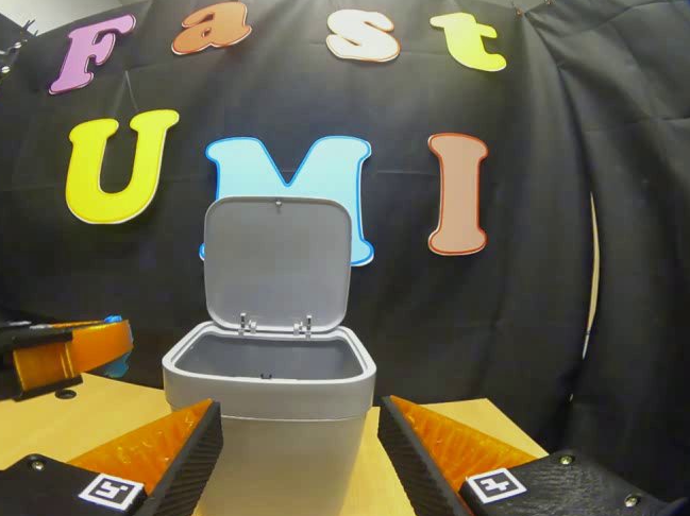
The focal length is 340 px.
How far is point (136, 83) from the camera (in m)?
0.658
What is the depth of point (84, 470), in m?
0.065
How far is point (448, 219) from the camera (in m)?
0.648
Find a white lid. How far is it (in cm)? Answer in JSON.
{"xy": [275, 238], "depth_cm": 42.1}
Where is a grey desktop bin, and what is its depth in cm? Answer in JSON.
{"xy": [271, 360], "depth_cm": 44.6}
